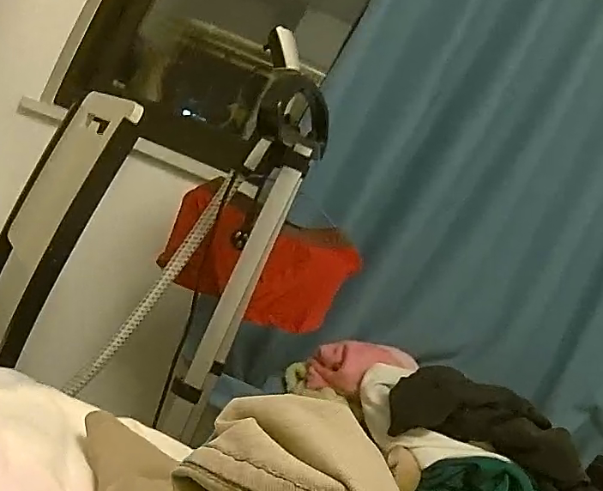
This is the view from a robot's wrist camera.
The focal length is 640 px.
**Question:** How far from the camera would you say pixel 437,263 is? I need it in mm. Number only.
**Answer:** 1554

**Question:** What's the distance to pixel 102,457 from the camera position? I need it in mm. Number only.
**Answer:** 435

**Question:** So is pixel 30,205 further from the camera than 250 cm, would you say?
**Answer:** no

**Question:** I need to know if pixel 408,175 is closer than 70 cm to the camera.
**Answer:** no

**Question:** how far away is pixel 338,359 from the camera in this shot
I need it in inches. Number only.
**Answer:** 52.4

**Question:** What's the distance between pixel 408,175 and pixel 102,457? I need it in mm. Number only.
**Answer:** 1211

